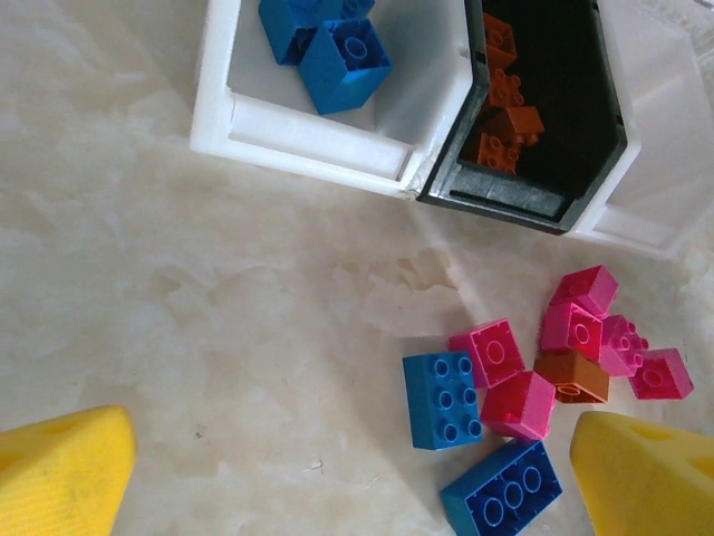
- i need the depth for the spot at 61,201
- 7.4 inches.
- How do the spot at 588,286 and the spot at 282,160 compare, which is closer to the camera?
- The spot at 282,160.
- Who's farther from the camera here, the spot at 291,111 or the spot at 509,117?
- The spot at 509,117.
- How far is the spot at 282,160 located from the spot at 61,201?
- 3.9 inches.
- How far off is the spot at 74,72 from whoever took this picture?
- 8.1 inches.
